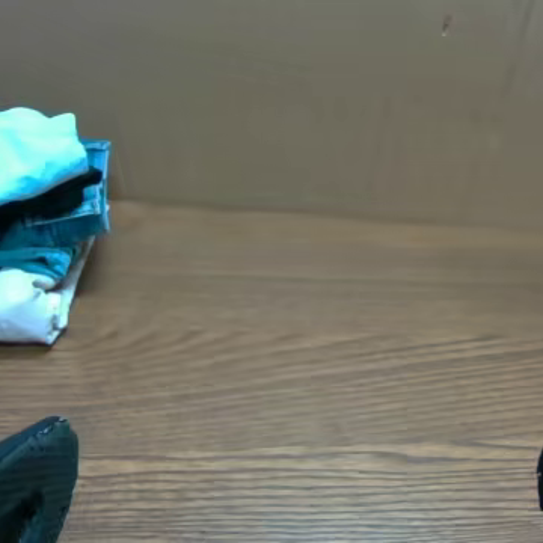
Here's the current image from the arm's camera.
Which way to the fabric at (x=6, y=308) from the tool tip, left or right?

For alignment with the fabric at (x=6, y=308), the direction of travel is left.

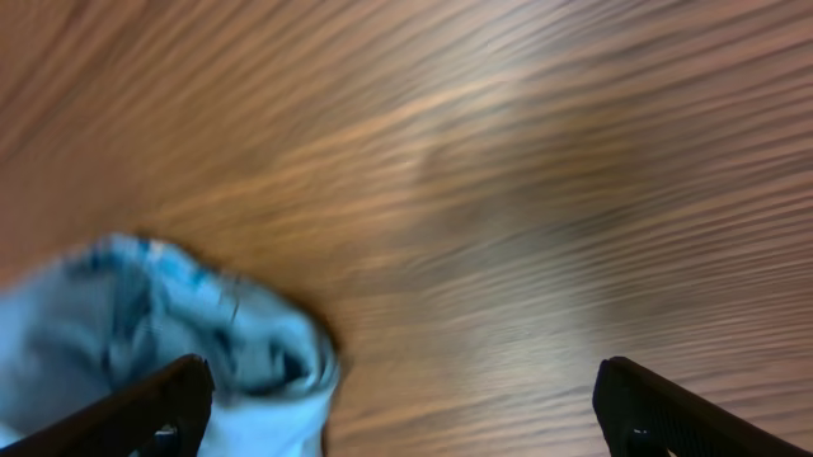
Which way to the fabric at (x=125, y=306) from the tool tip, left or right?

For alignment with the fabric at (x=125, y=306), the direction of travel is left.

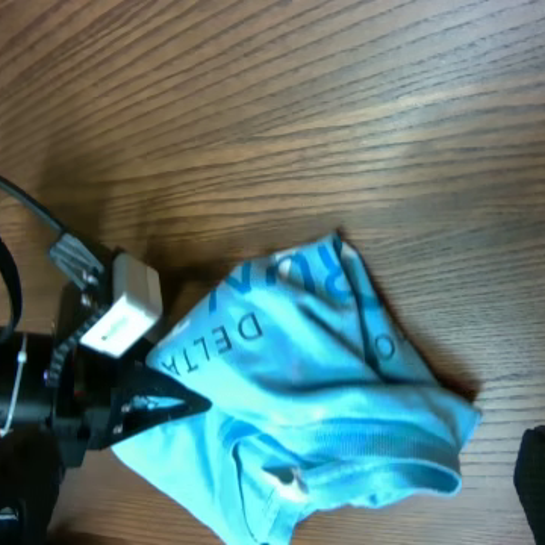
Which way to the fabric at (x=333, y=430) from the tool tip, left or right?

For alignment with the fabric at (x=333, y=430), the direction of travel is right.

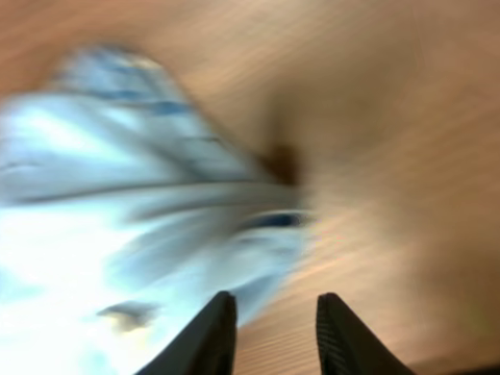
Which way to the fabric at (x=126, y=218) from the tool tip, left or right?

For alignment with the fabric at (x=126, y=218), the direction of travel is left.

